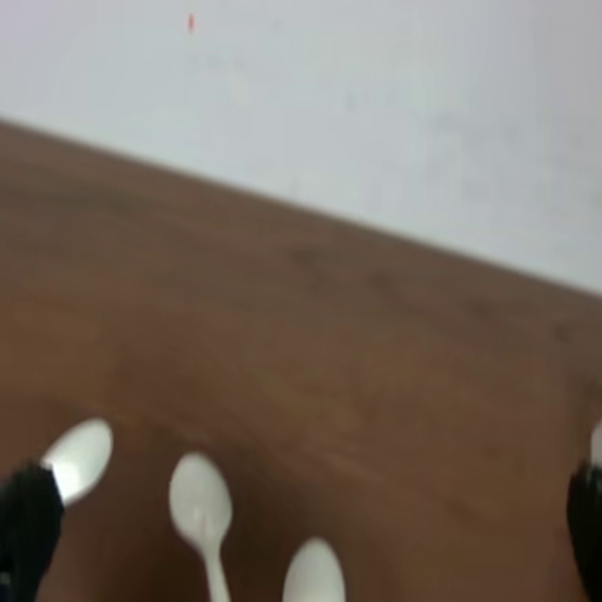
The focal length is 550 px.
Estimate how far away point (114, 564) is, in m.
0.307
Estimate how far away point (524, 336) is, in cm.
55.9
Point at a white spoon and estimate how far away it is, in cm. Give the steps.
Location: (201, 510)
Edges: (176, 527), (228, 527)
Span in the image = 228 - 176 = 52 px
True span ≈ 3.1 cm
Depth = focal length · true span / span in the image = 550 · 3.1 / 52 = 32.8 cm
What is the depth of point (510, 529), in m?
0.386
